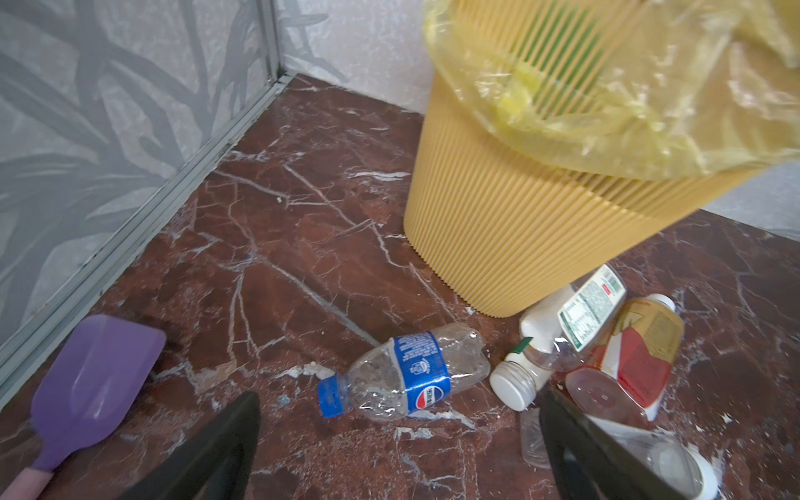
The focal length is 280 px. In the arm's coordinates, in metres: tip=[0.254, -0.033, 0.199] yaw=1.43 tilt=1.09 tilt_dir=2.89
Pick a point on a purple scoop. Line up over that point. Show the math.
Purple scoop: pixel (90, 386)
Going straight down, the gripper lands at: (350, 442)
Gap right in the image ≈ -0.212 m
Gap up in the image ≈ 0.037 m
Image right, in the arm's axes = (cos(yaw), sin(yaw)) = (cos(1.43), sin(1.43)) = (0.140, 0.990)
Image up, in the arm's axes = (-sin(yaw), cos(yaw)) = (-0.990, 0.140)
Move = gap right * image right + gap up * image up = -0.212 * (0.140, 0.990) + 0.037 * (-0.990, 0.140) = (-0.066, -0.205) m
Goal = tip + move = (0.254, -0.033) + (-0.066, -0.205) = (0.188, -0.238) m
Distance to move = sqrt((-0.066)^2 + (-0.205)^2) = 0.215 m
Lined up before moving (within 0.02 m)? 0.215 >= 0.02, so no
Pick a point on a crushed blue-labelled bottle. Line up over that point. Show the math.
Crushed blue-labelled bottle: pixel (434, 363)
Going straight down, the gripper lands at: (350, 442)
Gap right in the image ≈ 0.067 m
Gap up in the image ≈ 0.054 m
Image right, in the arm's axes = (cos(yaw), sin(yaw)) = (cos(1.43), sin(1.43)) = (0.140, 0.990)
Image up, in the arm's axes = (-sin(yaw), cos(yaw)) = (-0.990, 0.140)
Move = gap right * image right + gap up * image up = 0.067 * (0.140, 0.990) + 0.054 * (-0.990, 0.140) = (-0.044, 0.074) m
Goal = tip + move = (0.254, -0.033) + (-0.044, 0.074) = (0.210, 0.041) m
Distance to move = sqrt((-0.044)^2 + 0.074^2) = 0.086 m
Lined up before moving (within 0.02 m)? 0.086 >= 0.02, so no
